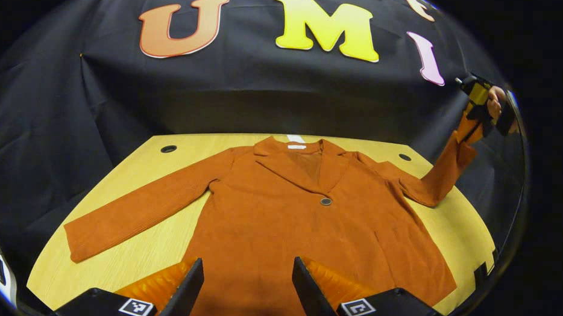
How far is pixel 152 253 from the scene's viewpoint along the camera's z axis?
20.1 cm

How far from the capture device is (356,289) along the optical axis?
82 mm

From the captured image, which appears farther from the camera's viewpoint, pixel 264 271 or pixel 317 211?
pixel 317 211

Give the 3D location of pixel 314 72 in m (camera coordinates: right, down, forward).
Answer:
(0.112, -0.308, 0.550)

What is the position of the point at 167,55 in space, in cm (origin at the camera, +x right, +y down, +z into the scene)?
(-33.8, -40.3, 46.0)

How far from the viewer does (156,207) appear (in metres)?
0.29

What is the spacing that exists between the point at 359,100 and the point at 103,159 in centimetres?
99.7

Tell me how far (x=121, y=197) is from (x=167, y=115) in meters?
0.40

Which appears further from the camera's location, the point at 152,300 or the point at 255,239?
the point at 255,239

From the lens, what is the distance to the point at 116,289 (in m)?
0.12

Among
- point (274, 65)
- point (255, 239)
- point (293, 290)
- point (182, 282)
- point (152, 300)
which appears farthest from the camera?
point (274, 65)

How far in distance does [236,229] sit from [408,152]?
2.378ft

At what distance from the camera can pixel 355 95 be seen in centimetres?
59.6

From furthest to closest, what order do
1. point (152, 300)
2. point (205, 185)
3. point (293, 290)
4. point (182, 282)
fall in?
point (205, 185), point (293, 290), point (182, 282), point (152, 300)

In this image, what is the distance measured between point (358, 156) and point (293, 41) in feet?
1.45

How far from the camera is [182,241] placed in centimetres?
23.6

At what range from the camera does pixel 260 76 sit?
0.54m

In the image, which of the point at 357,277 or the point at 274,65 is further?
the point at 274,65

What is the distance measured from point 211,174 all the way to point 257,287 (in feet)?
0.97

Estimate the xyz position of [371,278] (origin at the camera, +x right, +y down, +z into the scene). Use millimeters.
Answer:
(135, 179, 195)

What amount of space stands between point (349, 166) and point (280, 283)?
0.38 m

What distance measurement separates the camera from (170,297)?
0.06 meters

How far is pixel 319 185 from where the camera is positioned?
0.41 meters
